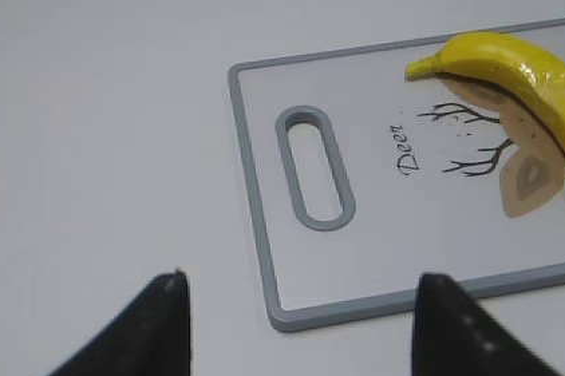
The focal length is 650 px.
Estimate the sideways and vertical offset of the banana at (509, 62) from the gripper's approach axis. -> 15.2 cm right; 3.3 cm down
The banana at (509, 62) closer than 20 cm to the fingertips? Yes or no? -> no
